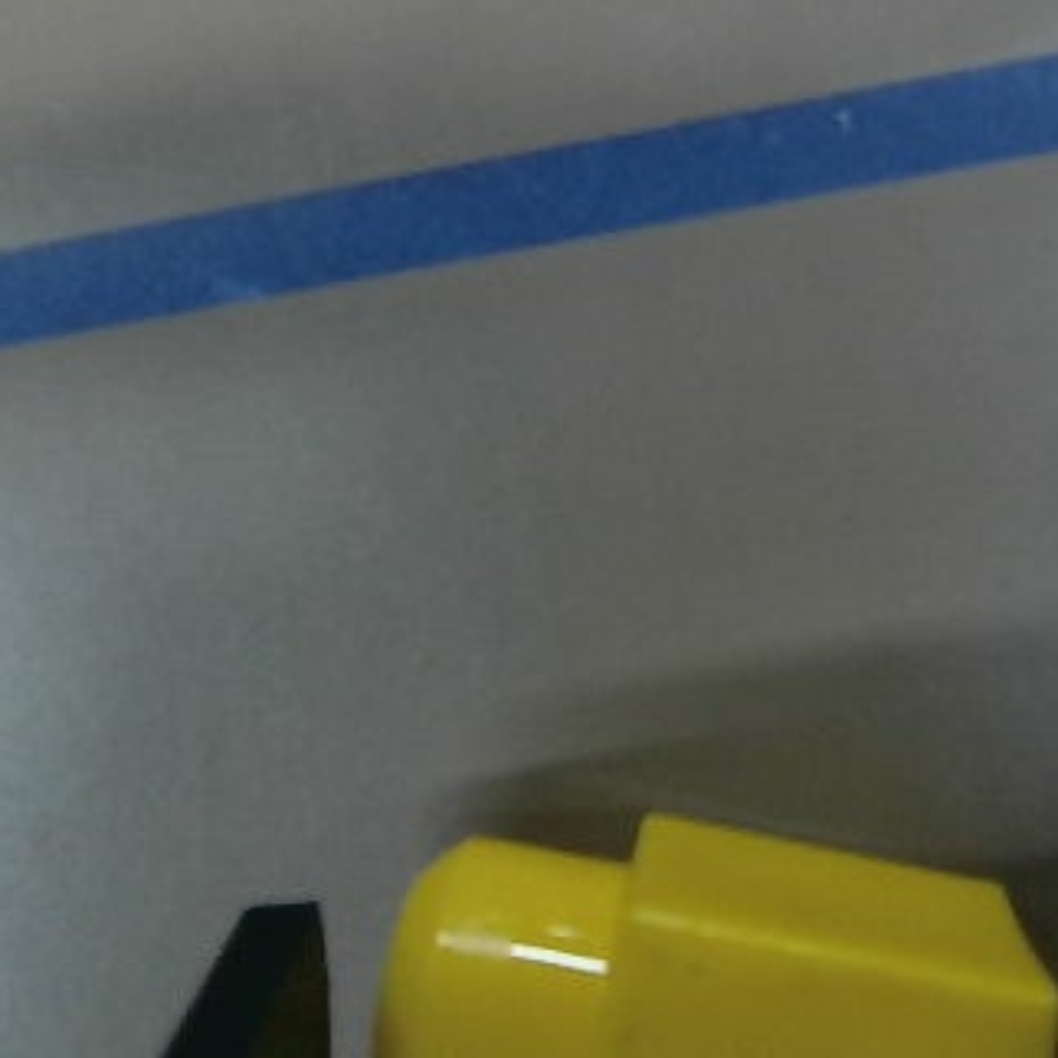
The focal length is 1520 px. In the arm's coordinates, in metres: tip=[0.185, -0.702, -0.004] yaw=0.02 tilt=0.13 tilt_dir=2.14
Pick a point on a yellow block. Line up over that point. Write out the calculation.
Yellow block: pixel (738, 1000)
Where the gripper would land: (794, 935)
Error right in the image ≈ -0.004 m
Error up in the image ≈ 0.006 m (measured parallel to the ground, though from here the point appears below the landing spot)
Image right, in the arm's axes = (cos(yaw), sin(yaw)) = (cos(0.02), sin(0.02)) = (1.000, 0.020)
Image up, in the arm's axes = (-sin(yaw), cos(yaw)) = (-0.020, 1.000)
Move = error right * image right + error up * image up = -0.004 * (1.000, 0.020) + 0.006 * (-0.020, 1.000) = (-0.004, 0.006) m
Target = tip + move = (0.185, -0.702) + (-0.004, 0.006) = (0.181, -0.696) m
Length of the move = sqrt((-0.004)^2 + 0.006^2) = 0.007 m
Lined up before the move (within 0.02 m)? 0.007 < 0.02, so yes
